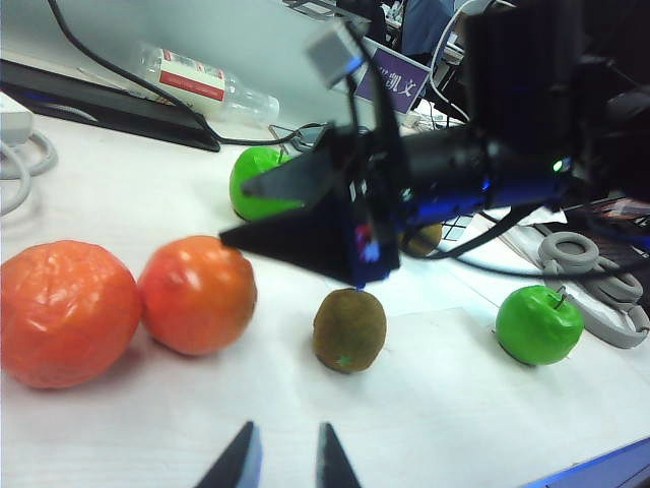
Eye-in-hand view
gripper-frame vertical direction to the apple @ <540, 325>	Down.
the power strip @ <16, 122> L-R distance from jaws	Left: 9.9in.
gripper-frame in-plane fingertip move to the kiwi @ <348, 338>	Right: 0.7in, then down: 5.7in.
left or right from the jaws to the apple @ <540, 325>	Right.
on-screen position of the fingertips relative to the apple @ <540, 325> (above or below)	Below.
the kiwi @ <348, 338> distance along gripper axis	7.8in.
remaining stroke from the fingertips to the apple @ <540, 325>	11.9in.
